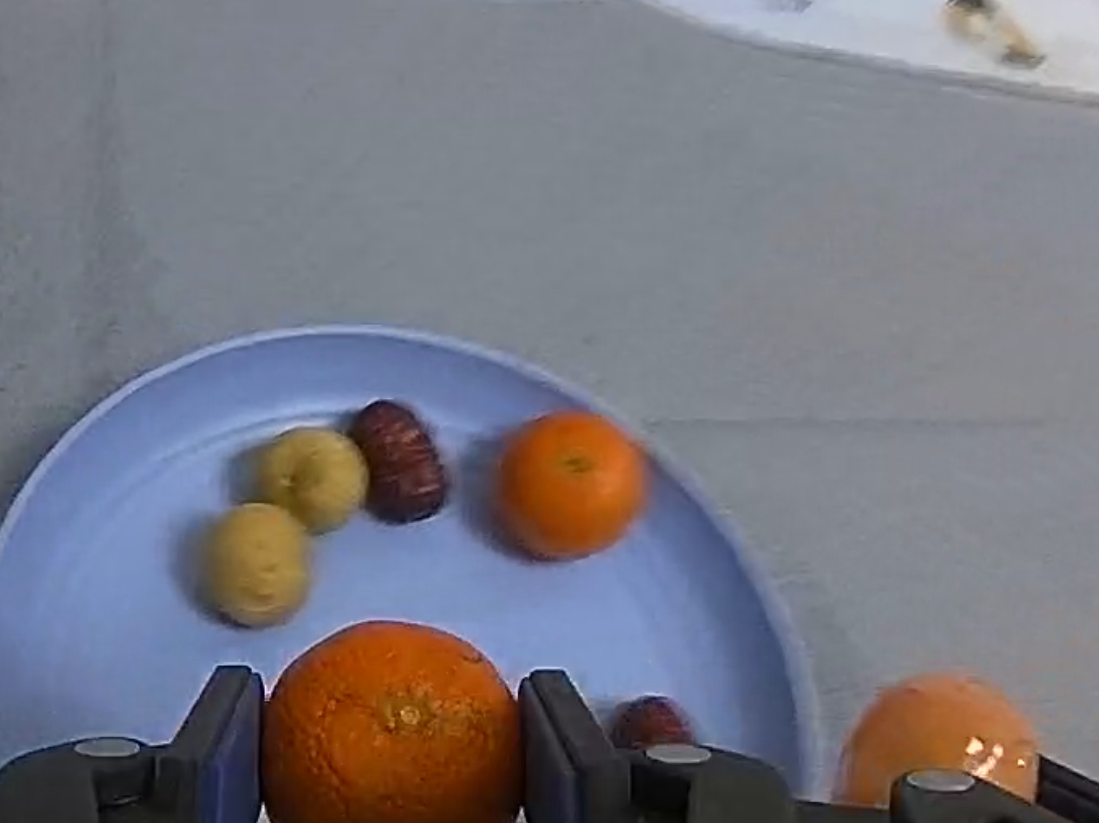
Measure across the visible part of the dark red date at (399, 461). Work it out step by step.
Actual size ≈ 3.2 cm
Endpoints: (381, 400), (417, 521)
Size in the image = sqrt((417 - 381)^2 + (521 - 400)^2) = 126 px
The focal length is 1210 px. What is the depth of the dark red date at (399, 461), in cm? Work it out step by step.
Depth = focal length * actual size / size in the image = 1210 * 3.2 / 126 = 30.7 cm
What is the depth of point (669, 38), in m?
0.476
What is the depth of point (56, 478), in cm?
26.3
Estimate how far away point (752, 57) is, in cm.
48.6
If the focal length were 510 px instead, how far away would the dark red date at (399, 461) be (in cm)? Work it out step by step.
Depth = focal length * actual size / size in the image = 510 * 3.2 / 126 = 13.0 cm
